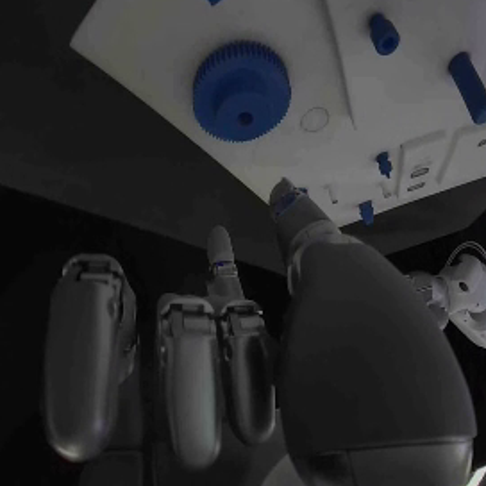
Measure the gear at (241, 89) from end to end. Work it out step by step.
Physical size ≈ 5.0 cm
Opposite edges: (241, 41), (241, 142)
Apparent size = 142 − 41 = 101 px
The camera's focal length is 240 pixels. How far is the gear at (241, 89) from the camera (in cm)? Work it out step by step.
Depth = focal length × physical size ÷ apparent size = 240 × 5.0 ÷ 101 = 11.9 cm
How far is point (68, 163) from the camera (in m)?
0.145
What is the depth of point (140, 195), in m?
0.213
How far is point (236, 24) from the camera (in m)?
0.096
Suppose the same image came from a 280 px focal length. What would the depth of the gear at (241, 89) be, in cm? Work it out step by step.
Depth = focal length × physical size ÷ apparent size = 280 × 5.0 ÷ 101 = 13.9 cm
